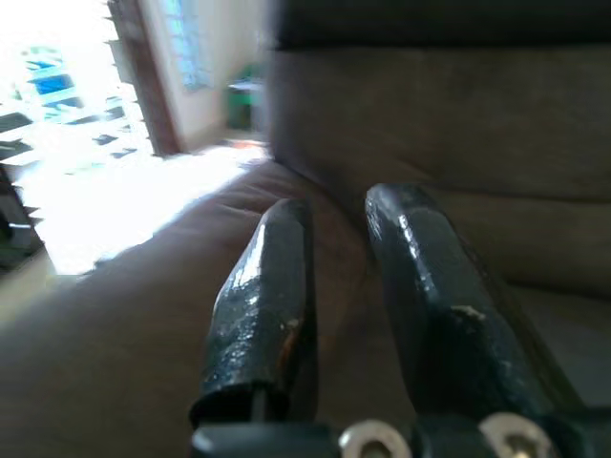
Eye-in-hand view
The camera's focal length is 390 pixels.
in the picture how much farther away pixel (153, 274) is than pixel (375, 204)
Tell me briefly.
Something like 31.2 centimeters.
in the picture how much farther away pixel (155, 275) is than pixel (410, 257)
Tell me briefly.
Something like 33.2 centimeters.
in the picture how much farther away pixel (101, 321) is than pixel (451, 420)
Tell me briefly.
Something like 28.1 centimeters.
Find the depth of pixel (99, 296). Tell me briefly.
About 37.2 centimeters.
